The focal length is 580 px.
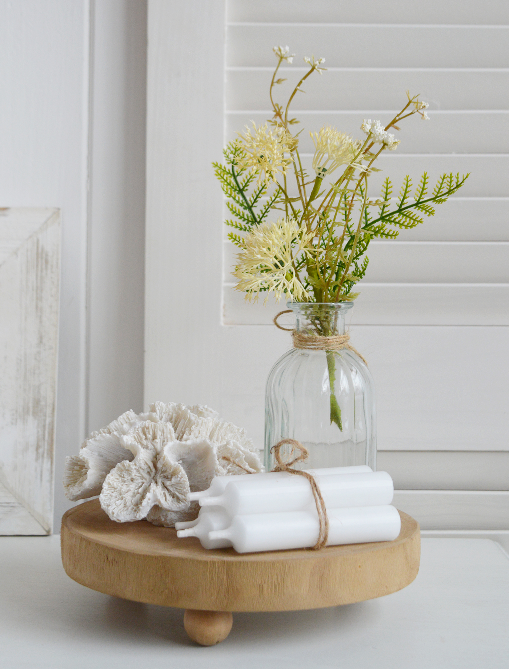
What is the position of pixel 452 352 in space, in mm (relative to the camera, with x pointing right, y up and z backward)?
(279, -25, -824)

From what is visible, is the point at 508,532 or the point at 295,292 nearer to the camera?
the point at 295,292

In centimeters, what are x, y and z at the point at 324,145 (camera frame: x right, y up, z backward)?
(7, 18, -56)

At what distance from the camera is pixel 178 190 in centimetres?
81

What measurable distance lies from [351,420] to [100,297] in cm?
42

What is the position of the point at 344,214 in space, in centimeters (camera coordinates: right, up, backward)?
(10, 14, -66)

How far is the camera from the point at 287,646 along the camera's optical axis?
1.58 feet

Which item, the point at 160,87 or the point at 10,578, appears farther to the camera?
the point at 160,87

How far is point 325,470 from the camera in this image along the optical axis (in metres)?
0.52

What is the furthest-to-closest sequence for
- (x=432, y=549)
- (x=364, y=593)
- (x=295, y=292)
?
(x=432, y=549) → (x=295, y=292) → (x=364, y=593)

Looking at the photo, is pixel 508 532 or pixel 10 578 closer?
pixel 10 578

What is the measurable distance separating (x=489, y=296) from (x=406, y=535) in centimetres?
44

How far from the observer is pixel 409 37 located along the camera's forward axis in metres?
0.82

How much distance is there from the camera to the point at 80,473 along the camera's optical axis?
1.84ft

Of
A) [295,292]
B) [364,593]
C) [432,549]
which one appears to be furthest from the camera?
[432,549]

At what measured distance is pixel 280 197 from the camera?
657mm

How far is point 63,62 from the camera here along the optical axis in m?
0.82

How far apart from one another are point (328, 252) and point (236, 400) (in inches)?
12.0

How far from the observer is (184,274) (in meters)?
0.81

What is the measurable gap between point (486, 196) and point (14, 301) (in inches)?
26.6

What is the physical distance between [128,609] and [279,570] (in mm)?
191

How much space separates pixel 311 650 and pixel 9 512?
18.9 inches

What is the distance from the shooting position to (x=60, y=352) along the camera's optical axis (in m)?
0.83
